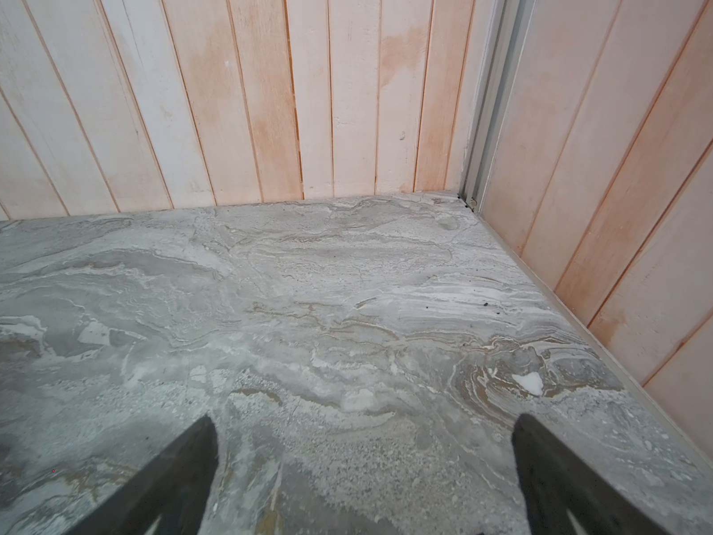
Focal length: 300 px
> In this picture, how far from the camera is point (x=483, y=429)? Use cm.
I'd estimate 20.0 cm.
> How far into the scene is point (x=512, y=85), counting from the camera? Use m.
0.405 m from the camera.
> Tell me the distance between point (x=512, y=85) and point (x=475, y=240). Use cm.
Around 21.6 cm, point to point.
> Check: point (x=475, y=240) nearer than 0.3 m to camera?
No
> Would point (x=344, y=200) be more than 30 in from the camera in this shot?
No
